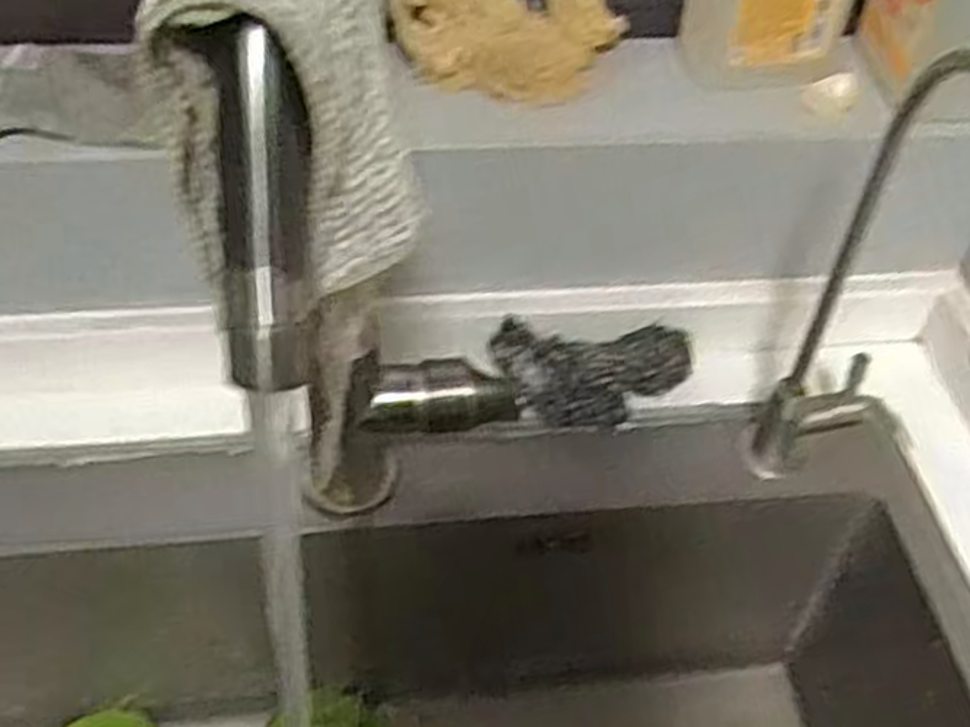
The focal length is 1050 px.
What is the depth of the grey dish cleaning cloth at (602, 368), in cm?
65.2
